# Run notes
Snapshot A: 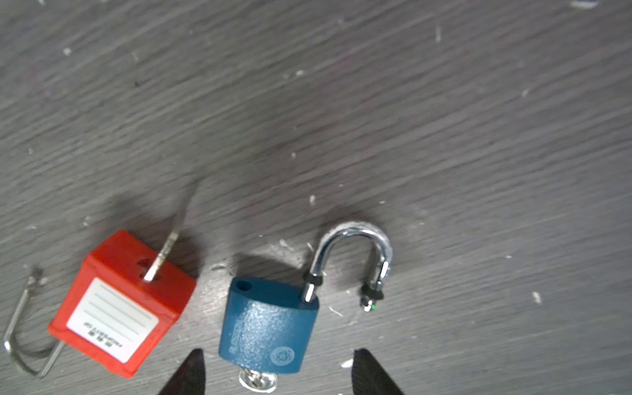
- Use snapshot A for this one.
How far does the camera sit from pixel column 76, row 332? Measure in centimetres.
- 9.2 cm
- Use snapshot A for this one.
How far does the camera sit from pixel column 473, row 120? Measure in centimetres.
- 9.9 cm
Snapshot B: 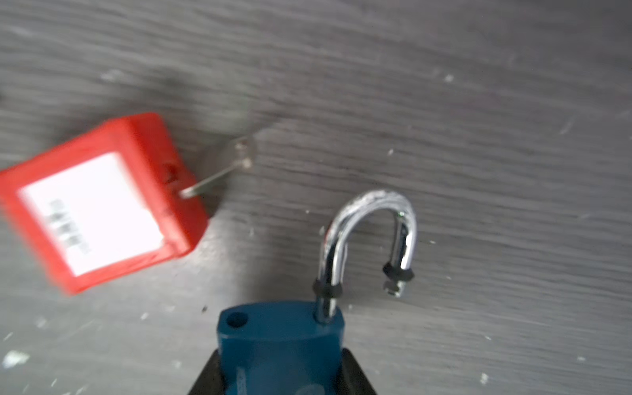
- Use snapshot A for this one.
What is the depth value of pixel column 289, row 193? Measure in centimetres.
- 10.2 cm
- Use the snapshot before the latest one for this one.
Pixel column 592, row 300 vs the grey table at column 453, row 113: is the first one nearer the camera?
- no
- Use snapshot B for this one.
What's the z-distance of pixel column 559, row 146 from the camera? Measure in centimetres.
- 10.1 cm
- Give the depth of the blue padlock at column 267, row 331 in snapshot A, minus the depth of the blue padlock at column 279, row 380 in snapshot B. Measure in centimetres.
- 2.4 cm
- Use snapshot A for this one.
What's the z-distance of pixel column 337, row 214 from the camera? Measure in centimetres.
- 10.6 cm
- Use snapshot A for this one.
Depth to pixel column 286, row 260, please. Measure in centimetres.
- 11.1 cm
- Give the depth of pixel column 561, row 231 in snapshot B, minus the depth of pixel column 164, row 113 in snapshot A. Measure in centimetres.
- 2.3 cm
